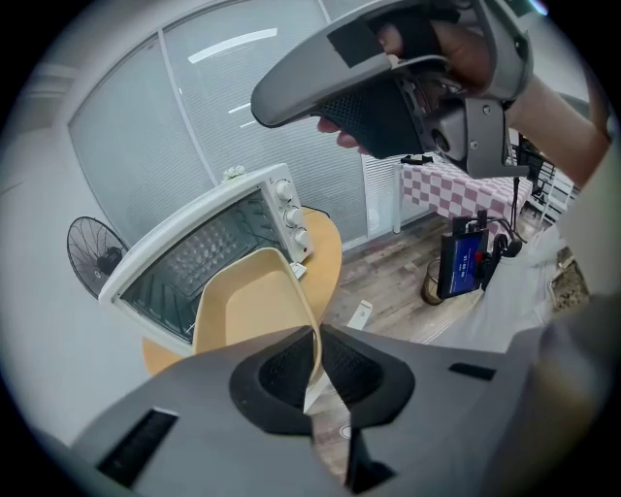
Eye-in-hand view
For point column 242, row 149 versus point column 185, row 298, closer to the camera is point column 185, row 298.
Comparing point column 401, row 157 with point column 310, row 258, the object at greater depth is point column 401, row 157.
The Euclidean distance from point column 185, row 298 to point column 218, row 231 measures 24 cm.
Point column 218, row 231 is at a depth of 43 cm.
Point column 316, row 171 lies at roughly 100 cm from the camera.
In camera coordinates, point column 418, row 158 has a depth of 96 cm.
Point column 316, row 171 and point column 401, row 157 sit about 80 cm from each other.
